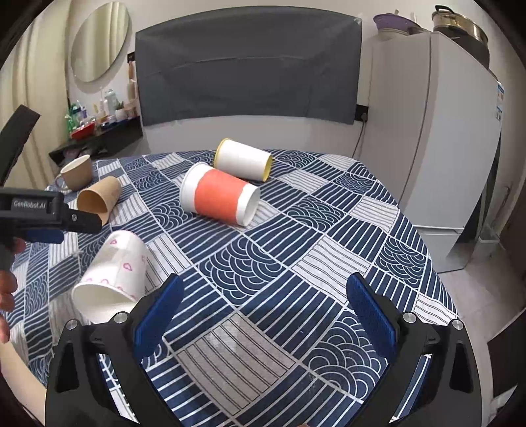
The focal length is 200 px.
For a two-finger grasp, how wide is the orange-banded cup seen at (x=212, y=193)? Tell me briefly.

About 6.0 cm.

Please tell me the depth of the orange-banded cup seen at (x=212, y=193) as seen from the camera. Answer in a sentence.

It's about 24.1 cm away.

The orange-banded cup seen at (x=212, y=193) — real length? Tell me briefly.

Approximately 10.4 cm.

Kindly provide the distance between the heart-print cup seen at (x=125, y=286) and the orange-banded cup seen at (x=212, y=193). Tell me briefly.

Straight line: 15.0 cm.

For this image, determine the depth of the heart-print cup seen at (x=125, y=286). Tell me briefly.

Roughly 12.9 cm.

